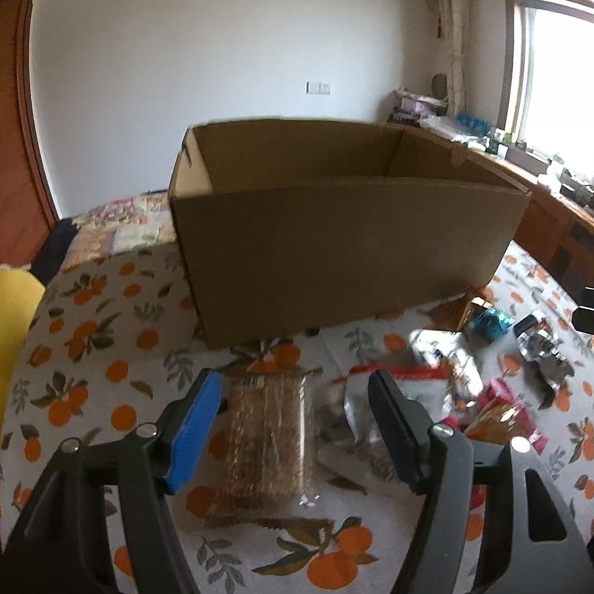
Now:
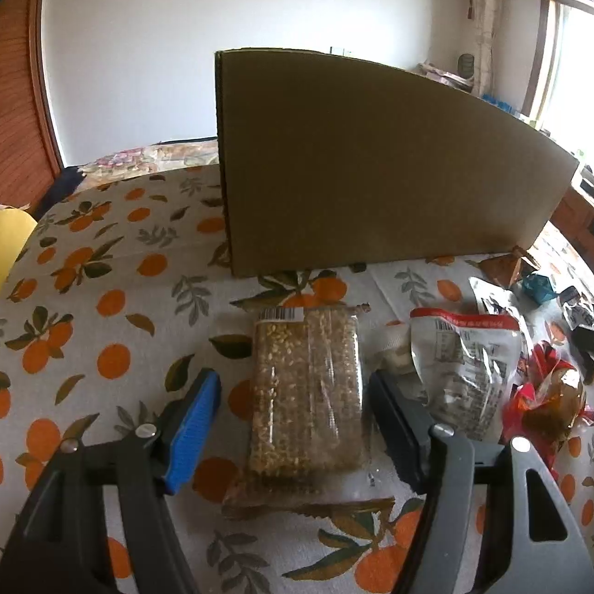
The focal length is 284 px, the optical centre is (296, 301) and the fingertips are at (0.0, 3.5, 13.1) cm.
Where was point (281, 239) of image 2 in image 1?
[242, 321]
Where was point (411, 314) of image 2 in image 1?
[350, 372]
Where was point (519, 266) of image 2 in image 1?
[468, 309]
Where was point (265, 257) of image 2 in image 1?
[234, 332]
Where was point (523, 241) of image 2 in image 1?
[479, 280]
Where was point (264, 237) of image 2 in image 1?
[228, 321]
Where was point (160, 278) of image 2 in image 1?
[153, 350]
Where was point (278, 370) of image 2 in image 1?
[243, 423]
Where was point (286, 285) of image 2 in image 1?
[252, 353]
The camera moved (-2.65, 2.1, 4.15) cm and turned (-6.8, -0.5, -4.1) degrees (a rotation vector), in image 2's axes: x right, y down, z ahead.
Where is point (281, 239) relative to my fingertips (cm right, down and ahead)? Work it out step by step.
Match in image 1: (242, 321)
Lens distortion: small
Without the rotation = (242, 321) rotated by (6.8, 0.5, 4.1) degrees = (245, 283)
Parallax in y = 283 − 239 = 44 px
Pixels from centre = 283 − 301 = -18 px
Depth = (focal length × move down − pixels from centre × move ahead) ÷ parallax = (284 × 2.1 − (-18) × 4.15) ÷ 44 = (596.4 − (-74.7)) ÷ 44 = 671.1 ÷ 44 = 15.3 cm
Right of the camera = (x − centre x) × depth ÷ focal length = (281 − 296) × 15.3 ÷ 284 = -0.8 cm
Down from the camera = (y − centre y) × depth ÷ focal length = (239 − 301) × 15.3 ÷ 284 = -3.3 cm
From the fingertips = (right, down, depth) − fingertips = (-0.8, -3.3, 15.3) − (0.0, 3.5, 13.1) = (-0.8, -6.8, 2.2) cm
Would the fingertips close on that exact spot? no
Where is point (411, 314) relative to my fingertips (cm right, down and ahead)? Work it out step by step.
Match in image 1: (350, 372)
Lens distortion: small
Without the rotation = (350, 372) rotated by (6.8, 0.5, 4.1) degrees = (347, 341)
Parallax in x = 347 − 411 = -64 px
Pixels from centre = 347 − 296 = 51 px
Depth = (focal length × move right − pixels from centre × move ahead) ÷ parallax = (284 × (-2.65) − 51 × 4.15) ÷ (-64) = (-752.6 − 211.65) ÷ (-64) = -964.25 ÷ (-64) = 15.1 cm
Right of the camera ≈ 6.5 cm
Down from the camera ≈ 0.7 cm
From the fingertips = (right, down, depth) − fingertips = (6.5, 0.7, 15.1) − (0.0, 3.5, 13.1) = (6.5, -2.8, 2.0) cm
Would the fingertips close on that exact spot? no
